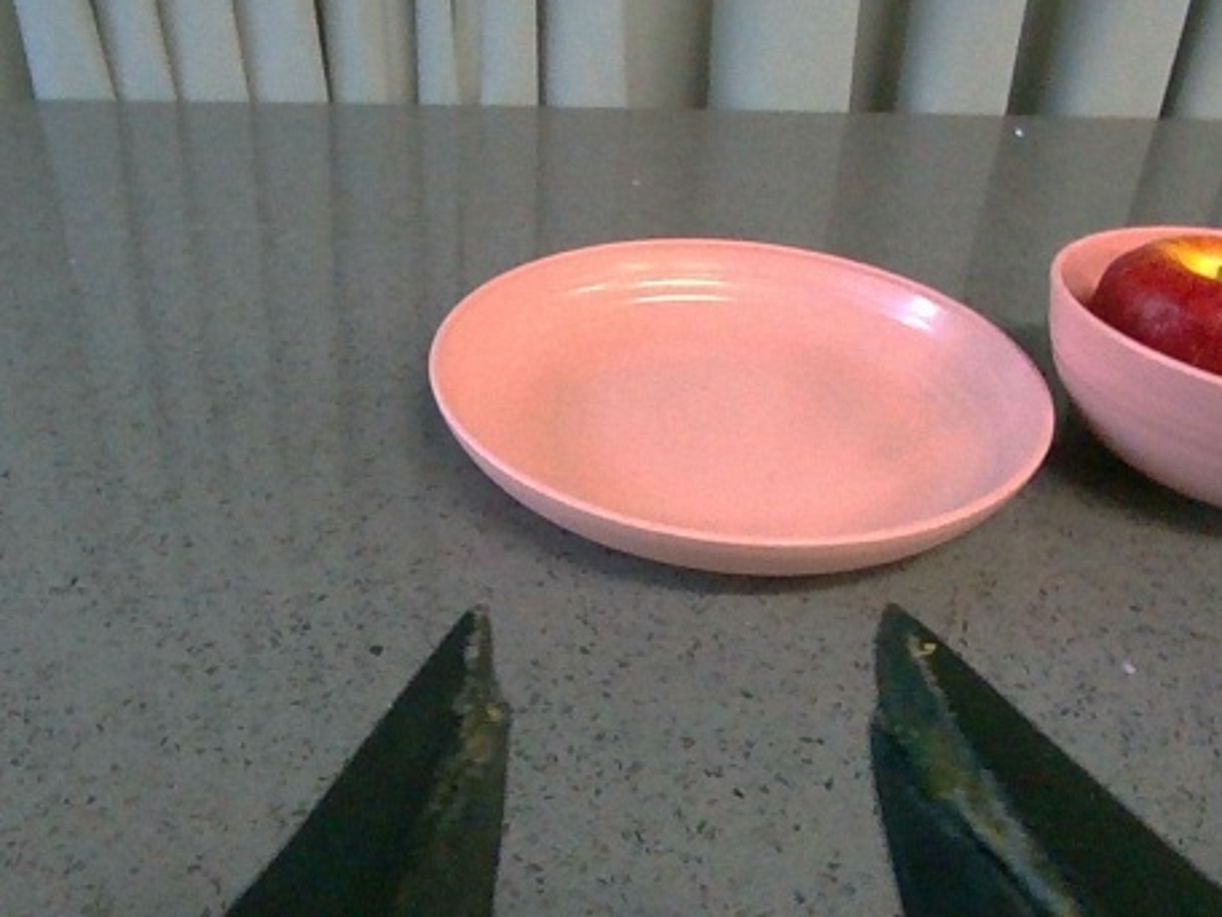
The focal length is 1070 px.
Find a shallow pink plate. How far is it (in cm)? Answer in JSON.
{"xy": [708, 406], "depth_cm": 36.5}
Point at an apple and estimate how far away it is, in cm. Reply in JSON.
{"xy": [1220, 301], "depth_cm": 30.9}
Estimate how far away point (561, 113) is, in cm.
72.2
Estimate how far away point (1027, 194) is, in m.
0.591
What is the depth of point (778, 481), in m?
0.328
